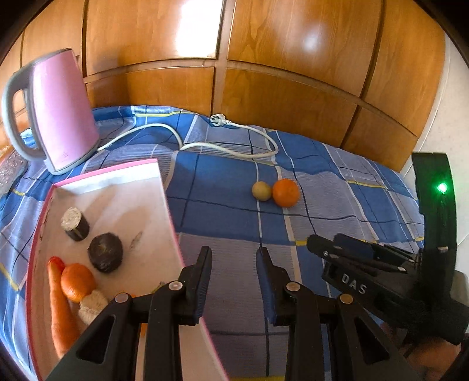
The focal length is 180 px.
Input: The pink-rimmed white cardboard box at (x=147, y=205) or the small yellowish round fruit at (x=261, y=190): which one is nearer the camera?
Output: pink-rimmed white cardboard box
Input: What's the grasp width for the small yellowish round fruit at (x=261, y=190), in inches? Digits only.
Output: 1.1
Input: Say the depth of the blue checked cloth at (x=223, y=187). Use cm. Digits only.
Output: 25.7
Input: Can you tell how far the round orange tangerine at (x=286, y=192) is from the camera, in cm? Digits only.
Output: 23.3
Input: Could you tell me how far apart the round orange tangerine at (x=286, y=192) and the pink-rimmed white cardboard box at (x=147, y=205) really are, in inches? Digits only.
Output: 7.2
